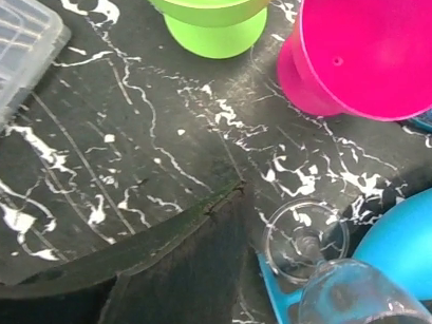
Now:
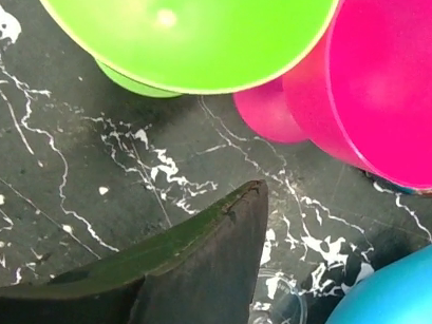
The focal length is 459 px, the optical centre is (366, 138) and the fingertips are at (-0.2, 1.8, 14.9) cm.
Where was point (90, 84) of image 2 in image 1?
[167, 51]
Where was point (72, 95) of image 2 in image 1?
[155, 60]
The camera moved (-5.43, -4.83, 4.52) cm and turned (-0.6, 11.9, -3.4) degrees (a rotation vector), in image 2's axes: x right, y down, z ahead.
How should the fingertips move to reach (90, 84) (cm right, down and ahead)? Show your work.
Same point in image 1: (167, 51)
Lens distortion: small
With the camera's turn undone = (167, 51) rotated by (0.6, -11.9, 3.4) degrees = (47, 19)
Shift in y = 19 − 84 = -65 px
Pixels from centre = 19 − 138 = -119 px
Depth = (focal length × move down − pixels from centre × move ahead) / shift = (459 × (-4.83) − (-119) × 4.52) / (-65) = (-2216.97 − (-537.88)) / (-65) = -1679.09 / (-65) = 25.8 cm
Right of the camera ≈ -15.7 cm
Down from the camera ≈ -3.0 cm
Offset = (right, down, depth) − fingertips = (-15.7, -3.0, 25.8) − (-0.2, 1.8, 14.9) = (-15.5, -4.8, 10.9) cm
Is that point where the fingertips would close? no
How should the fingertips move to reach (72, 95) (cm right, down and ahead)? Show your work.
Same point in image 1: (155, 60)
Lens distortion: small
With the camera's turn undone = (155, 60) rotated by (0.6, -11.9, 3.4) degrees = (31, 27)
Shift in y = 27 − 95 = -68 px
Pixels from centre = 27 − 138 = -111 px
Depth = (focal length × move down − pixels from centre × move ahead) / shift = (459 × (-4.83) − (-111) × 4.52) / (-68) = (-2216.97 − (-501.72)) / (-68) = -1715.25 / (-68) = 25.2 cm
Right of the camera ≈ -16.4 cm
Down from the camera ≈ -2.4 cm
Offset = (right, down, depth) − fingertips = (-16.4, -2.4, 25.2) − (-0.2, 1.8, 14.9) = (-16.2, -4.2, 10.3) cm
Is that point where the fingertips would close? no
